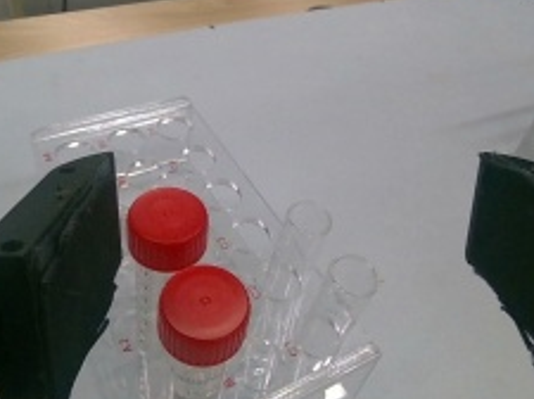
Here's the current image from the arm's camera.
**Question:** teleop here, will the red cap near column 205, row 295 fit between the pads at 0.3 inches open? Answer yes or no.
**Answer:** No

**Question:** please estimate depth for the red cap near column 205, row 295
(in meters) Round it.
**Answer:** 0.12 meters or so.

